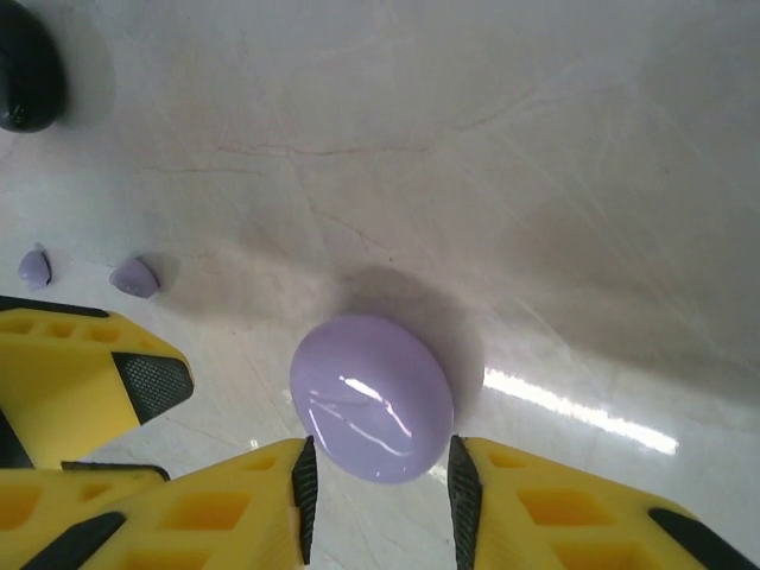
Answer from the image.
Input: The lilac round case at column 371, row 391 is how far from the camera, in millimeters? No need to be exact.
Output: 116
